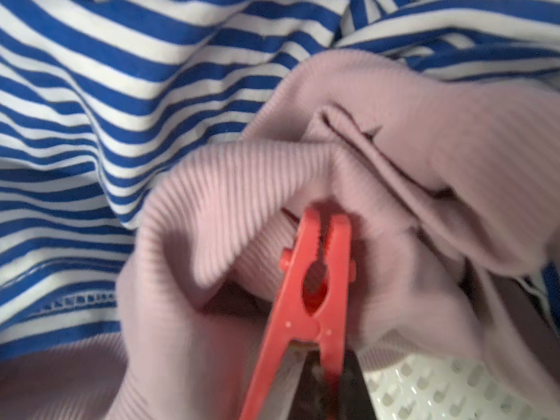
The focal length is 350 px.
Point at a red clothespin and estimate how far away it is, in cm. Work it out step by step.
Location: (306, 318)
Endpoints: (268, 321), (344, 341)
Span in the image = √((344 - 268)² + (341 - 321)²) = 79 px
Physical span ≈ 1.9 cm
Depth = focal length · physical span / span in the image = 350 · 1.9 / 79 = 8.4 cm
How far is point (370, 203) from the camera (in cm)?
8.6
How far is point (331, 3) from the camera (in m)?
0.09
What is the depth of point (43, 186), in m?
0.11
